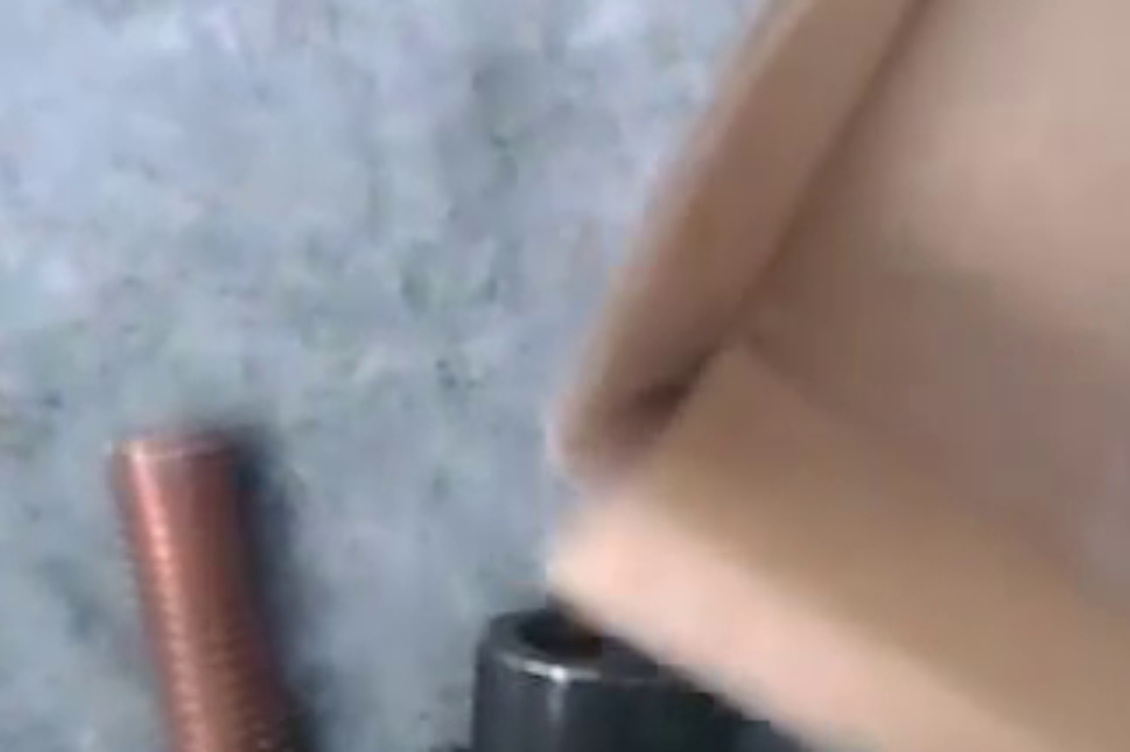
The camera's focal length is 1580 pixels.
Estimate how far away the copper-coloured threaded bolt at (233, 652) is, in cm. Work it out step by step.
Real size ~ 1.1 cm
Edge pixels: (156, 668), (283, 643)
Size in the image = sqrt((283 - 156)**2 + (668 - 643)**2) = 129 px
Distance from the camera = focal length * real size / size in the image = 1580 * 1.1 / 129 = 13.5 cm
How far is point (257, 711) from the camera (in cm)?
13.3
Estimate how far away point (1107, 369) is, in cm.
12.3
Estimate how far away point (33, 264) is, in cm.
13.2
